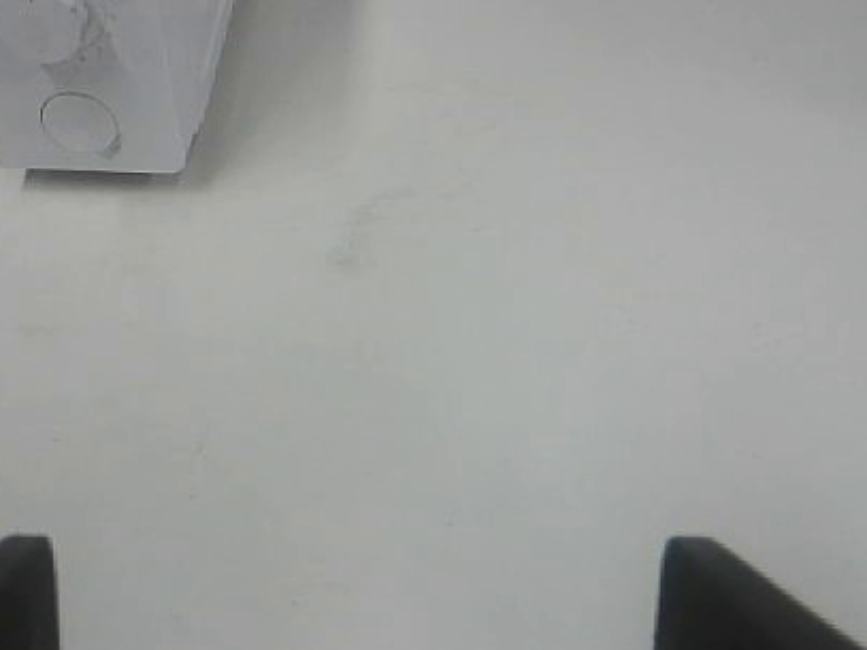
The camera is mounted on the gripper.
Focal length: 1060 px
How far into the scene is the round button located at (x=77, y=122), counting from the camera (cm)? Approx. 50.9 cm.
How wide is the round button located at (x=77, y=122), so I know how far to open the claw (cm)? Approx. 3.5 cm.
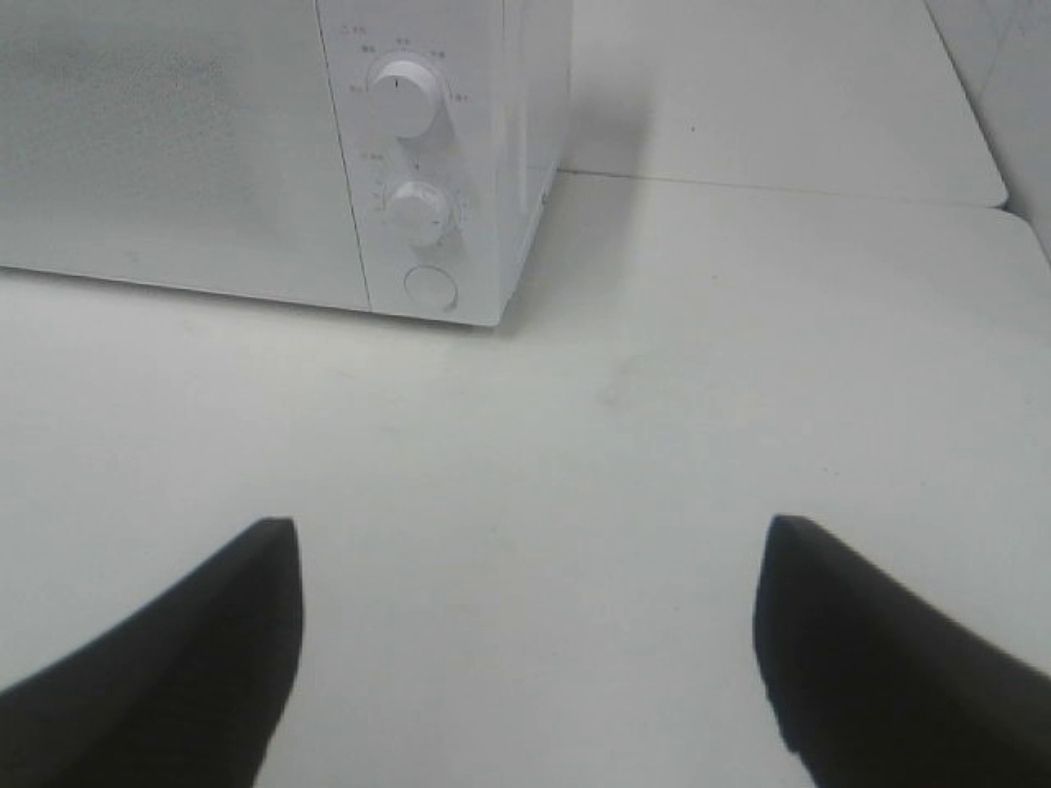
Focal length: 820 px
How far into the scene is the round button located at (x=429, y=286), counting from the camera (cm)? Approx. 55.1 cm.
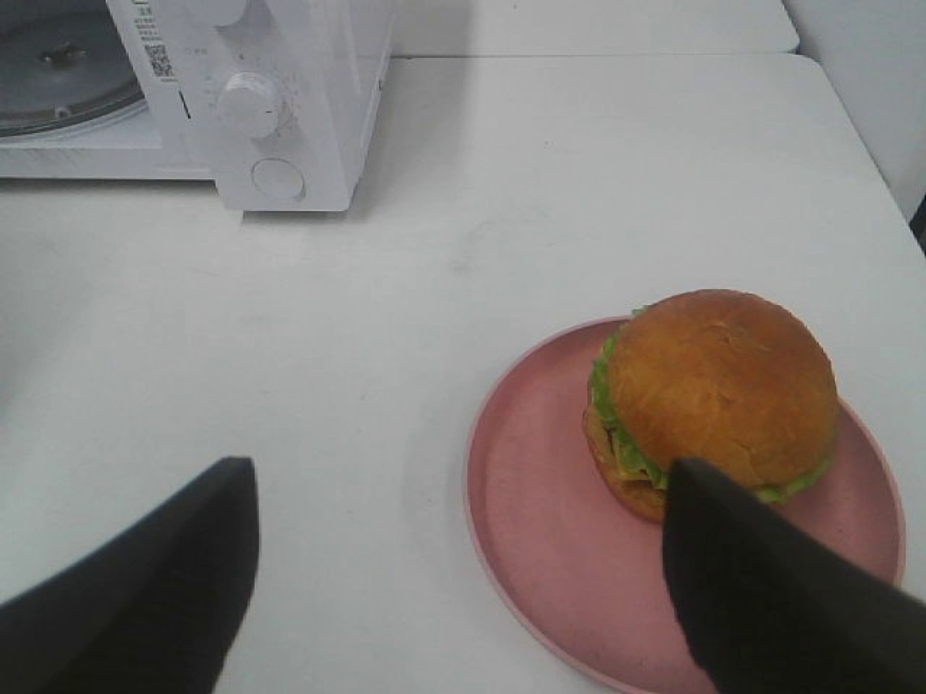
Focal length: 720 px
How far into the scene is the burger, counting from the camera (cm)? Approx. 30.7 cm.
